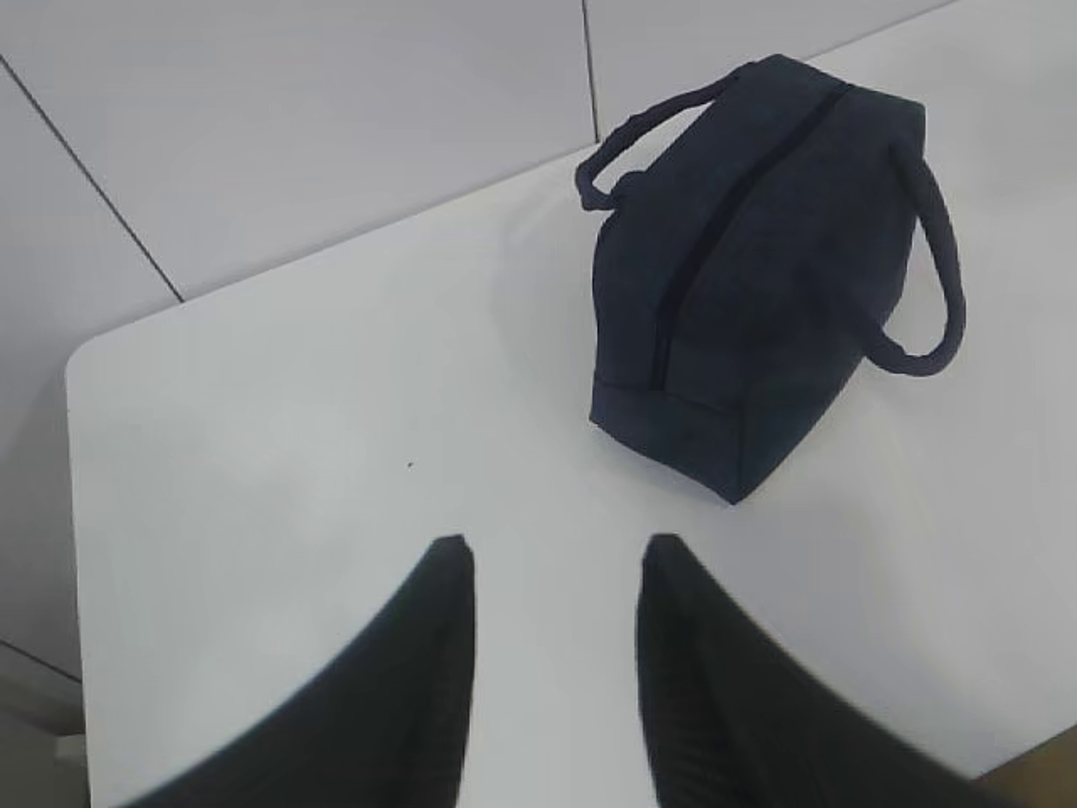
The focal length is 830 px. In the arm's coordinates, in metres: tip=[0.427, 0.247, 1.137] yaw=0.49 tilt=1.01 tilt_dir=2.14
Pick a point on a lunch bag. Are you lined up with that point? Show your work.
Lunch bag: at (766, 268)
Spot straight below the gripper: below the image
Gap right in the image ~ 0.090 m
Gap up in the image ~ 0.265 m
Image right, in the arm's axes = (cos(yaw), sin(yaw)) = (cos(0.49), sin(0.49)) = (0.882, 0.471)
Image up, in the arm's axes = (-sin(yaw), cos(yaw)) = (-0.471, 0.882)
Move = gap right * image right + gap up * image up = 0.090 * (0.882, 0.471) + 0.265 * (-0.471, 0.882) = (-0.045, 0.276) m
Target = tip + move = (0.427, 0.247) + (-0.045, 0.276) = (0.382, 0.523) m
Length of the move = sqrt((-0.045)**2 + 0.276**2) = 0.280 m
Lined up (within 0.02 m)? 0.280 >= 0.02, so no
